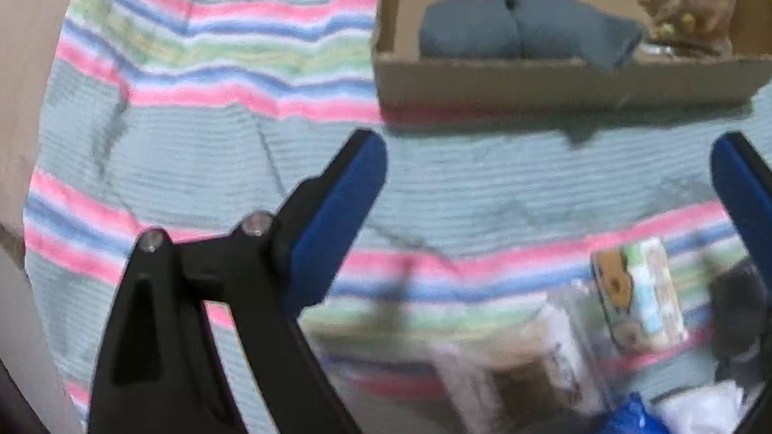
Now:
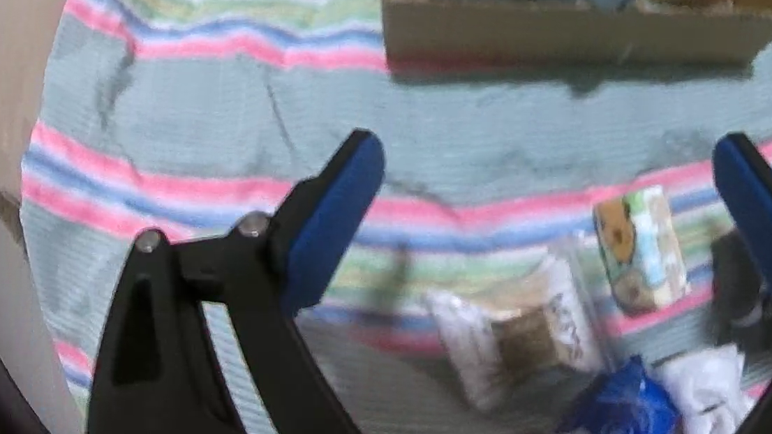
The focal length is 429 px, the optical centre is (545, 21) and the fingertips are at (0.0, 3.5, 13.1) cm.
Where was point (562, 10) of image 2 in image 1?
[557, 67]
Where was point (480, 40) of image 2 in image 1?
[474, 94]
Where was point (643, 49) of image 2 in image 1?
[641, 96]
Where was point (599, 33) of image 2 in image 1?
[595, 86]
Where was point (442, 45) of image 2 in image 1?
[436, 98]
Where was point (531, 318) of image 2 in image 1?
[531, 367]
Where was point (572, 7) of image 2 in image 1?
[567, 64]
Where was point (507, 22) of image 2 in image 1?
[501, 79]
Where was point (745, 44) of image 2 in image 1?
[745, 85]
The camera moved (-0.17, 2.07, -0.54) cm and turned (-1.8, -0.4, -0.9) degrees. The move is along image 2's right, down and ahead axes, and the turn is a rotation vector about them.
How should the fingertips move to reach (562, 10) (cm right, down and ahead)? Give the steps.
Same point in image 1: (557, 67)
Lens distortion: small
Corrected for the turn = (557, 67) rotated by (1.8, 0.4, 0.9) degrees = (559, 54)
Parallax in y = 54 − 10 = 44 px
Pixels from centre = 54 − 21 = 33 px
Depth = (focal length × move down − pixels from centre × move ahead) ÷ parallax = (429 × 2.07 − 33 × (-0.54)) ÷ 44 = (888.03 − (-17.82)) ÷ 44 = 905.85 ÷ 44 = 20.6 cm
Right of the camera = (x − centre x) × depth ÷ focal length = (562 − 545) × 20.6 ÷ 429 = 0.8 cm
Down from the camera = (y − centre y) × depth ÷ focal length = (10 − 21) × 20.6 ÷ 429 = -0.5 cm
Offset = (right, down, depth) − fingertips = (0.8, -0.5, 20.6) − (0.0, 3.5, 13.1) = (0.8, -4.0, 7.5) cm
Between the fingers? no
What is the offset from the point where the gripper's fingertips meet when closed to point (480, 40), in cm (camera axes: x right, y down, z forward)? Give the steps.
Same point in image 1: (474, 94)
Lens distortion: small
Corrected for the turn = (474, 94) rotated by (1.8, 0.4, 0.9) degrees = (476, 79)
Parallax in y = 79 − 40 = 39 px
Pixels from centre = 79 − 21 = 58 px
Depth = (focal length × move down − pixels from centre × move ahead) ÷ parallax = (429 × 2.07 − 58 × (-0.54)) ÷ 39 = (888.03 − (-31.32)) ÷ 39 = 919.35 ÷ 39 = 23.6 cm
Right of the camera = (x − centre x) × depth ÷ focal length = (480 − 545) × 23.6 ÷ 429 = -3.6 cm
Down from the camera = (y − centre y) × depth ÷ focal length = (40 − 21) × 23.6 ÷ 429 = 1.0 cm
Offset = (right, down, depth) − fingertips = (-3.6, 1.0, 23.6) − (0.0, 3.5, 13.1) = (-3.6, -2.5, 10.5) cm
Between the fingers? no
